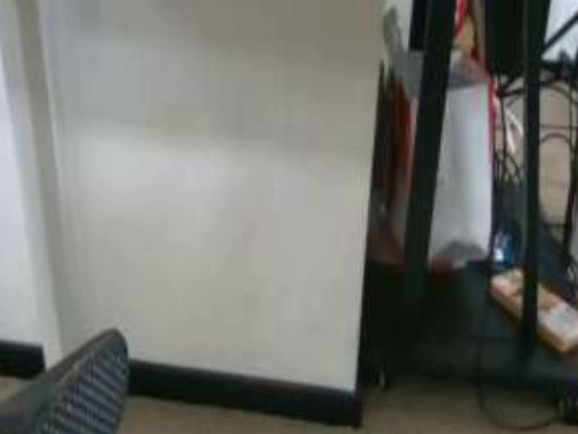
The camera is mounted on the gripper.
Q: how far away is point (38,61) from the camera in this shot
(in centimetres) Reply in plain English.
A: Seen from the camera, point (38,61) lies at a depth of 80.7 cm.
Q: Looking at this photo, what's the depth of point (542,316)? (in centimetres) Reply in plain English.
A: The estimated depth of point (542,316) from the camera is 107.7 cm.
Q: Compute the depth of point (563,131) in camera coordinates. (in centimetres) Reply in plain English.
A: Seen from the camera, point (563,131) lies at a depth of 201.6 cm.
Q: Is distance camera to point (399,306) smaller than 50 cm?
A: No
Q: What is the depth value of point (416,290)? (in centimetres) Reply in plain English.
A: Looking through the camera, point (416,290) is about 103.6 cm away.
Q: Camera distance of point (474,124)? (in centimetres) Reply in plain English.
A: The camera is separated from point (474,124) by 107.2 cm.
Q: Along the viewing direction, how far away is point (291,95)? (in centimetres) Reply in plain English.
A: Measured from the camera, point (291,95) is 85.5 cm away.
